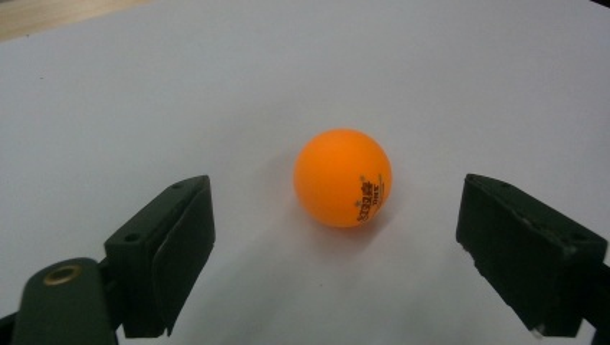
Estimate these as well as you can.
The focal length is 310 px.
How wide do my fingers need to spread to hold the orange table tennis ball? Tell me briefly.
Answer: roughly 3.6 cm
I'd like the distance from the camera to the orange table tennis ball. Tell me briefly.
Answer: I'd say 11.2 cm.
